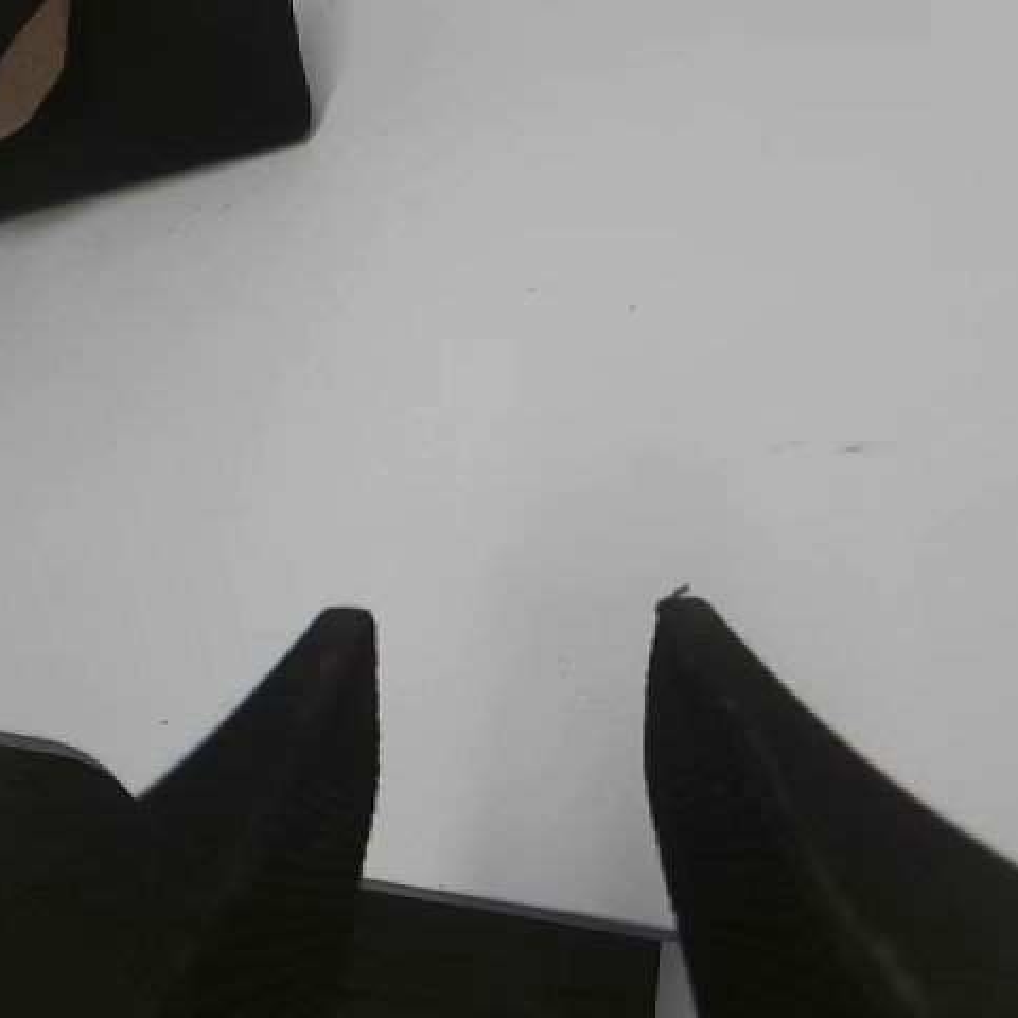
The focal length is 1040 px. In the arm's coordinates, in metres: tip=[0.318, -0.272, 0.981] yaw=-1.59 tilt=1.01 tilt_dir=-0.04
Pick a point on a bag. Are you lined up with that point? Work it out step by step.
Bag: pixel (166, 85)
Spot straight below the gripper: (481, 966)
Gap right in the picture ≈ -0.131 m
Gap up in the picture ≈ 0.324 m
Picture right, in the arm's axes = (cos(yaw), sin(yaw)) = (cos(-1.59), sin(-1.59)) = (-0.019, -1.000)
Picture up, in the arm's axes = (-sin(yaw), cos(yaw)) = (1.000, -0.019)
Move = gap right * picture right + gap up * picture up = -0.131 * (-0.019, -1.000) + 0.324 * (1.000, -0.019) = (0.326, 0.125) m
Target = tip + move = (0.318, -0.272) + (0.326, 0.125) = (0.644, -0.147) m
Length of the move = sqrt(0.326^2 + 0.125^2) = 0.349 m
Lined up (within 0.02 m)? 0.349 >= 0.02, so no
